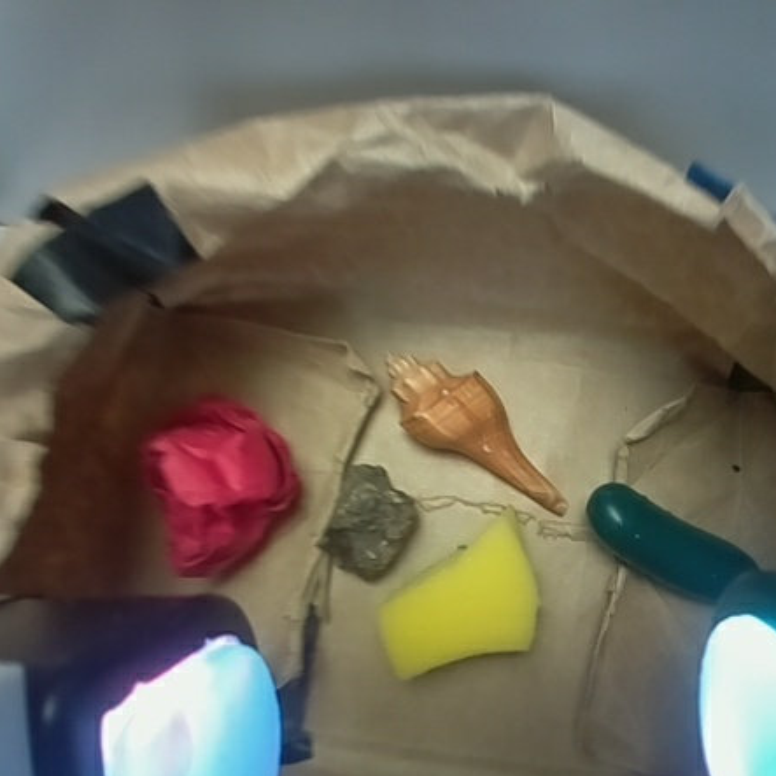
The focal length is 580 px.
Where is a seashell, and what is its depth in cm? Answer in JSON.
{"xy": [449, 412], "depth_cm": 20.4}
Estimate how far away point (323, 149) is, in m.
0.143
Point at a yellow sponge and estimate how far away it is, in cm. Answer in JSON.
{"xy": [470, 605], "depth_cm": 19.0}
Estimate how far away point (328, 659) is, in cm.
21.2
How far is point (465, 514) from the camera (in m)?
0.223
